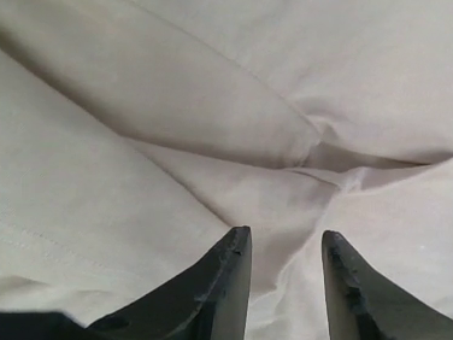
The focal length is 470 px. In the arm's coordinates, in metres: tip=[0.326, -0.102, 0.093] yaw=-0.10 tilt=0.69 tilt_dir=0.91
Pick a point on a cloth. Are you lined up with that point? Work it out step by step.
Cloth: at (149, 70)
Where the gripper would land if lowered straight down: (222, 181)
Error right in the image ~ -0.028 m
Error up in the image ~ 0.049 m
Image right, in the arm's axes = (cos(yaw), sin(yaw)) = (cos(-0.10), sin(-0.10)) = (0.995, -0.100)
Image up, in the arm's axes = (-sin(yaw), cos(yaw)) = (0.100, 0.995)
Move = error right * image right + error up * image up = -0.028 * (0.995, -0.100) + 0.049 * (0.100, 0.995) = (-0.023, 0.052) m
Target = tip + move = (0.326, -0.102) + (-0.023, 0.052) = (0.303, -0.050) m
Length of the move = sqrt((-0.023)**2 + 0.052**2) = 0.057 m
Lined up (within 0.02 m)? 0.057 >= 0.02, so no
